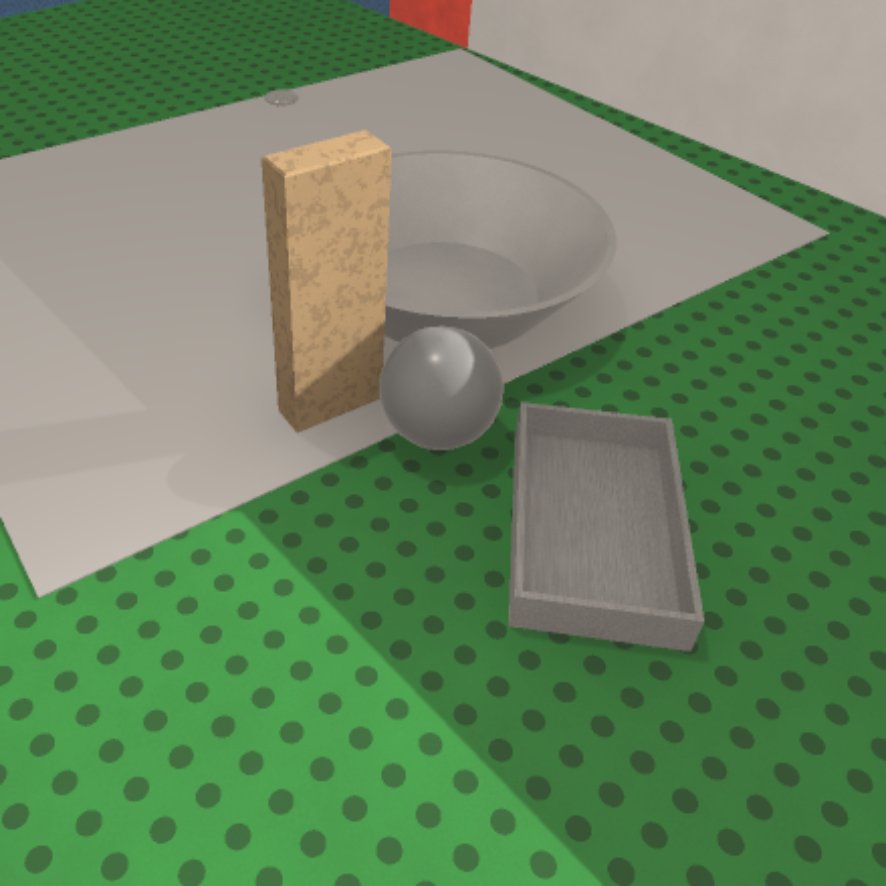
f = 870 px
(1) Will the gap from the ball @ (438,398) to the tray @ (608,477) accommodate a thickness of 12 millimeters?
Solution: No
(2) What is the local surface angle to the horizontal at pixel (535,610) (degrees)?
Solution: 89
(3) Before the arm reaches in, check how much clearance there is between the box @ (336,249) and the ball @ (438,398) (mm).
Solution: 5
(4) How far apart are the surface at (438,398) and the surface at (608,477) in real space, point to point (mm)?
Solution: 68
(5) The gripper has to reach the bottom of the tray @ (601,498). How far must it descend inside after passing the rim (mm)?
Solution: 12
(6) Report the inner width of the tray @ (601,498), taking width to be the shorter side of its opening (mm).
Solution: 48
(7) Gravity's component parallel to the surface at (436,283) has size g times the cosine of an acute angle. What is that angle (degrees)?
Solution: 90
